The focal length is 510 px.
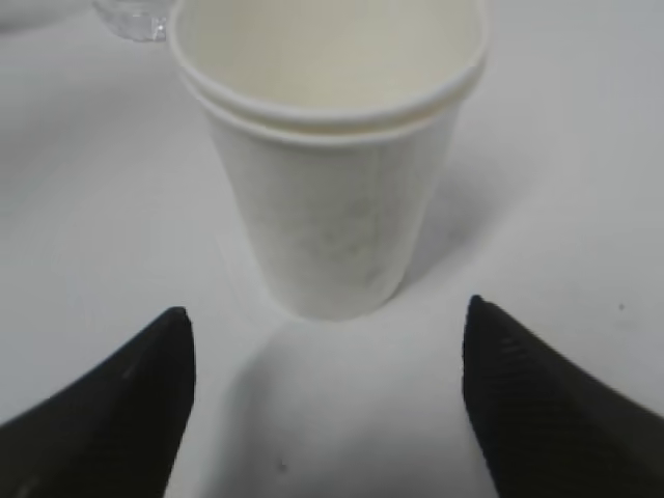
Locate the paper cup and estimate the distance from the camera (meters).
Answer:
[333, 197], 0.120 meters

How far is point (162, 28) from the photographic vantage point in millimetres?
284

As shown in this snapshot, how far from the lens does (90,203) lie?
0.207m

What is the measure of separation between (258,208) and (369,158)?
37mm

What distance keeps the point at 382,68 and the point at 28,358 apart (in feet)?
0.471

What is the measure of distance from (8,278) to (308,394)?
116 mm

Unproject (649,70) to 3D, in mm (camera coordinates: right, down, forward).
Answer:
(165, -84, 268)

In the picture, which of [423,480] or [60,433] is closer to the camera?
[60,433]

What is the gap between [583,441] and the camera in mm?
71

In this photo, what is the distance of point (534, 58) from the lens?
27.6 centimetres

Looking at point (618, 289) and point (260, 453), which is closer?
point (260, 453)

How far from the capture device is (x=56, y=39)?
11.43 inches

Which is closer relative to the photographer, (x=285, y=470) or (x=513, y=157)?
(x=285, y=470)

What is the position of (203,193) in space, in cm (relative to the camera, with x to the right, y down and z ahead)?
(-5.4, -1.5, 21.0)

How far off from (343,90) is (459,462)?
0.115m

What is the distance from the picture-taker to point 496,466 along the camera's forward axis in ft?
0.341

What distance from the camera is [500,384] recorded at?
0.329 feet

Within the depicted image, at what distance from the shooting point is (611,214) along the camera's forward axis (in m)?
0.202
